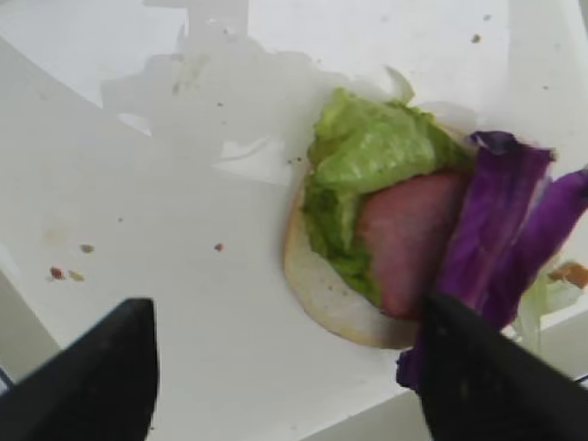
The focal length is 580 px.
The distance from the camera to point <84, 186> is 209 mm.
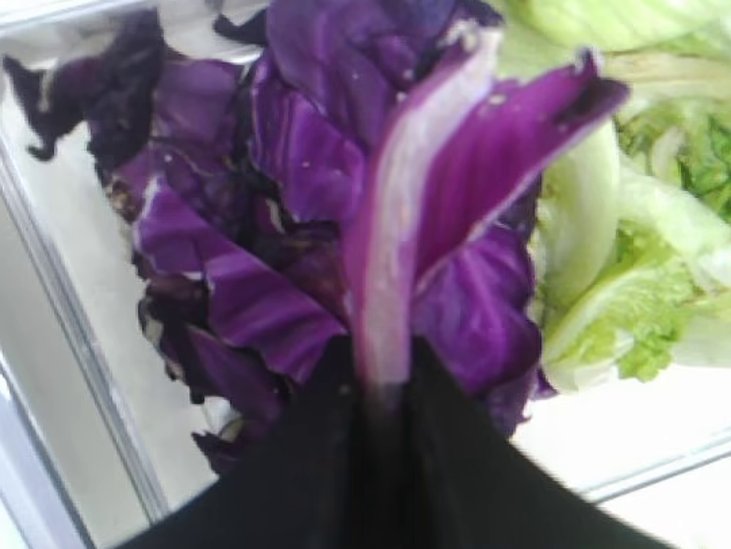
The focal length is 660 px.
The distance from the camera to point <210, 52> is 154 mm.
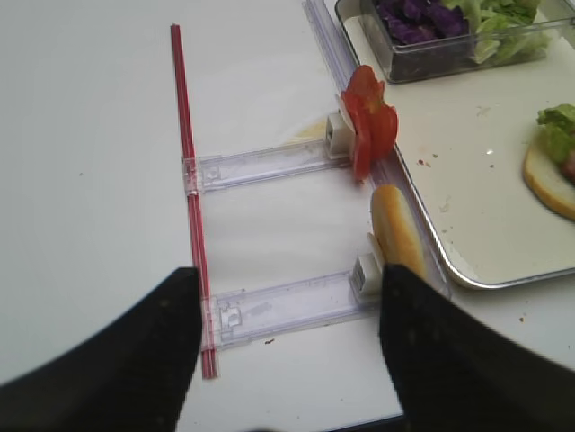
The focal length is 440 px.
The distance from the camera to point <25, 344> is 328 mm.
